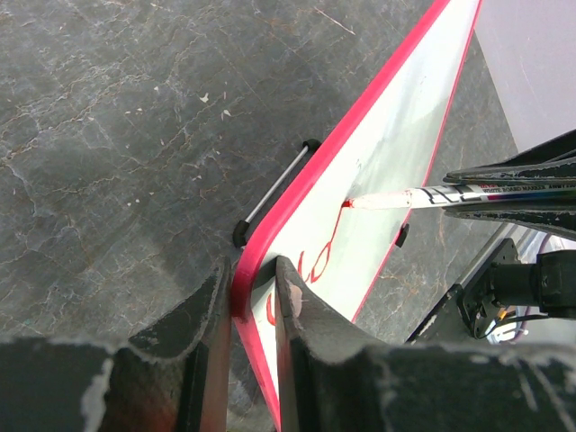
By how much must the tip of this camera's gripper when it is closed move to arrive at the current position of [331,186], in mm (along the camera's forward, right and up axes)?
(19, 32, 31)

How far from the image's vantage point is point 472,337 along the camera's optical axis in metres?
0.576

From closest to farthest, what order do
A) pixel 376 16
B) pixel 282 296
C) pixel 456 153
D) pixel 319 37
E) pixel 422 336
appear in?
pixel 282 296 → pixel 319 37 → pixel 422 336 → pixel 376 16 → pixel 456 153

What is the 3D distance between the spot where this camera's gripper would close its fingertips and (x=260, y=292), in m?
0.044

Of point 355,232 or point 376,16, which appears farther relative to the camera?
point 376,16

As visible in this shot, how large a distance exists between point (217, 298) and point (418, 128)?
0.235 m

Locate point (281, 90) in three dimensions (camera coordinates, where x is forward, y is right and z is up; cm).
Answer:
(41.6, -0.8, 13.4)

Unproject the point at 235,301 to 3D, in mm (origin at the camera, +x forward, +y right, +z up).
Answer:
(98, -14, -22)

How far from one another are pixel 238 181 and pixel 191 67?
0.369 ft

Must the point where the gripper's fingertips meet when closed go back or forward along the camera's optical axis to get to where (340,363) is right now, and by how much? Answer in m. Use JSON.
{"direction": "back", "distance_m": 0.116}

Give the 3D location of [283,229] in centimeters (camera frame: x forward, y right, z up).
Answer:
(13.6, -0.2, -0.5)

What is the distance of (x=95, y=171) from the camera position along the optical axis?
287mm

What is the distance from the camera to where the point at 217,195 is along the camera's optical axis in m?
0.351

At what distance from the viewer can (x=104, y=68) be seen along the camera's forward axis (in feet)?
0.990

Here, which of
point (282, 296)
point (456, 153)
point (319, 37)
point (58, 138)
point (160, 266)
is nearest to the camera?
point (282, 296)

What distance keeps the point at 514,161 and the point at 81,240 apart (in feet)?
0.913

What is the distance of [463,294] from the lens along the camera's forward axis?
571 mm

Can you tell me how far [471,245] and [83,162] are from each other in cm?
55.2

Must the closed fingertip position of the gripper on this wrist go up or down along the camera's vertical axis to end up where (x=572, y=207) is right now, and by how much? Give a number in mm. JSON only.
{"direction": "up", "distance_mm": 23}

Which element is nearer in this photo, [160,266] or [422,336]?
[160,266]

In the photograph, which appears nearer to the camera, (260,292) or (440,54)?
(260,292)

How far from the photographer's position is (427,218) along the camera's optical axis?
0.551 meters

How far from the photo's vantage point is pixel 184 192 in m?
0.331

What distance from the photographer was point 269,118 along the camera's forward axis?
1.317 feet

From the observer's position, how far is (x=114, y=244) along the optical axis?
0.289 m

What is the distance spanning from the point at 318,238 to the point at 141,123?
210 millimetres

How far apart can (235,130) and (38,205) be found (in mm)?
184
